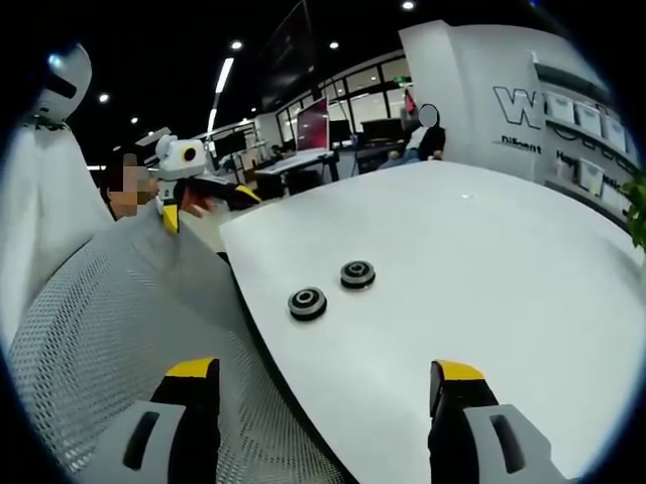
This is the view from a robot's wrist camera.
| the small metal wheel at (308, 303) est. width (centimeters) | 4.2 |
